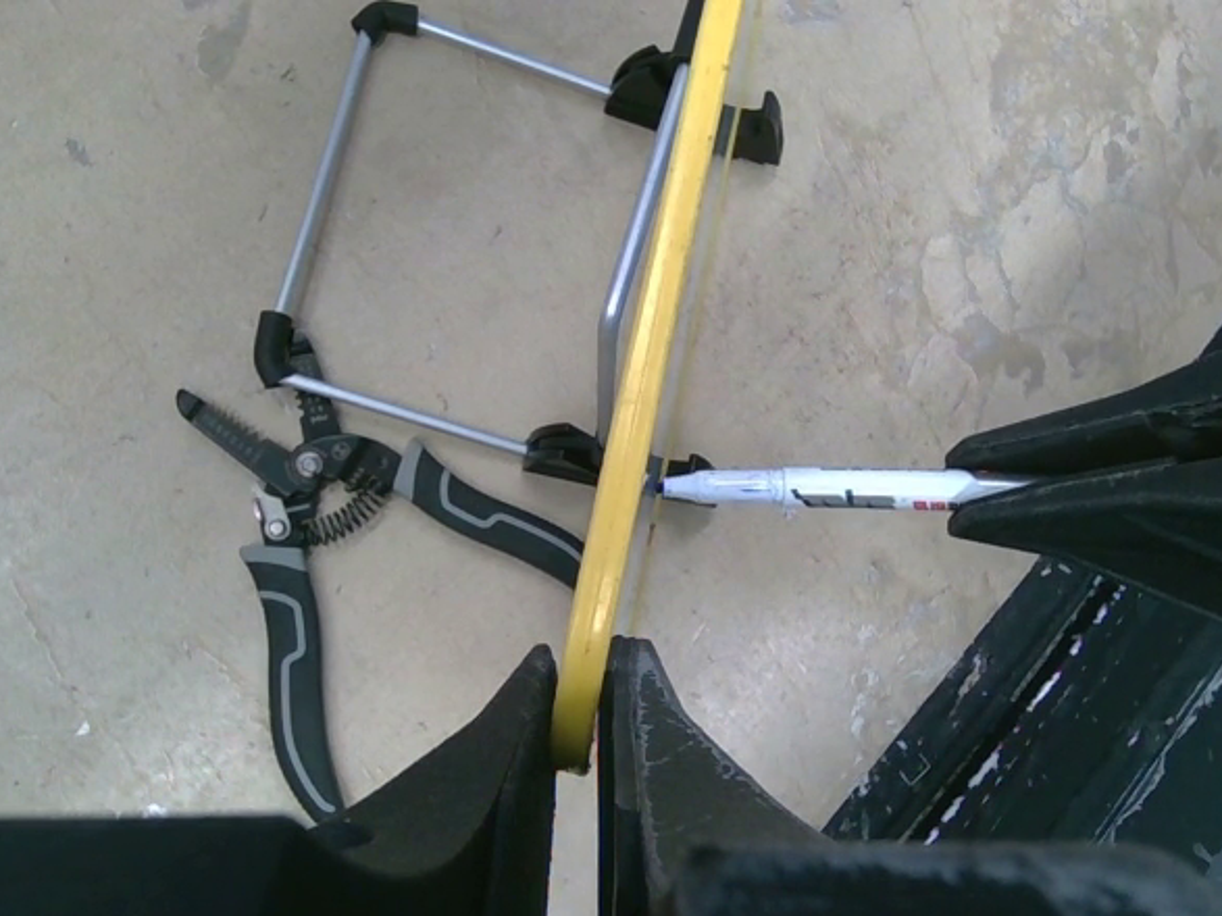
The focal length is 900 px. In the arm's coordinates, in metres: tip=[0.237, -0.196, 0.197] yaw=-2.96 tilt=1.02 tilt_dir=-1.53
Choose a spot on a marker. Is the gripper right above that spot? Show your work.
Marker: pixel (723, 488)
Where the gripper would land: (497, 654)
Gap right in the picture ≈ 0.042 m
Gap up in the picture ≈ 0.041 m
Picture right, in the arm's axes = (cos(yaw), sin(yaw)) = (cos(-2.96), sin(-2.96)) = (-0.984, -0.181)
Picture up, in the arm's axes = (-sin(yaw), cos(yaw)) = (0.181, -0.984)
Move = gap right × picture right + gap up × picture up = 0.042 × (-0.984, -0.181) + 0.041 × (0.181, -0.984) = (-0.034, -0.048) m
Target = tip + move = (0.237, -0.196) + (-0.034, -0.048) = (0.203, -0.244) m
Distance to move = √((-0.034)² + (-0.048)²) = 0.059 m
Lined up (within 0.02 m)? 0.059 ≥ 0.02, so no
